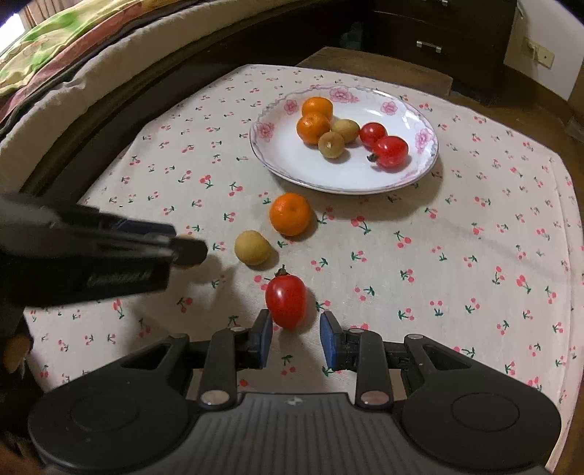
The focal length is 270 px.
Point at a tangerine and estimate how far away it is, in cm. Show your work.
Location: (291, 212)
Endpoints: (281, 195), (300, 233)
Size in the image = √((300 - 281)² + (233 - 195)²) = 42 px
Physical size ≈ 3.4 cm
Depth = focal length · physical size / size in the image = 270 · 3.4 / 42 = 21.9 cm
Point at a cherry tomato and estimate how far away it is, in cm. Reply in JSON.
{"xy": [372, 130], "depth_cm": 24.1}
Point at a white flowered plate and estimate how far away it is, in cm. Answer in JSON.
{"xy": [276, 144], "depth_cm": 26.4}
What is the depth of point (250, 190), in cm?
25.2
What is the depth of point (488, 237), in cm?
20.1
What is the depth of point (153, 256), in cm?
10.9
